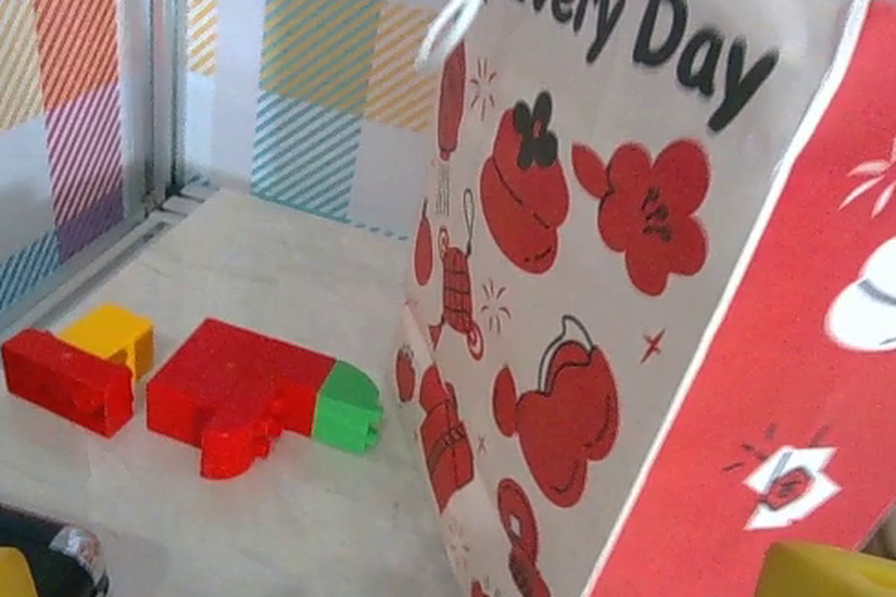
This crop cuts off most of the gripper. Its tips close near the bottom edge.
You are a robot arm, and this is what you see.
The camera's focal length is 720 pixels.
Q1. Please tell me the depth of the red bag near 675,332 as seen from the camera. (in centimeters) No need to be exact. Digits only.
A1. 18

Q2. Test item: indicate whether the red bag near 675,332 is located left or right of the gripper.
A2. right

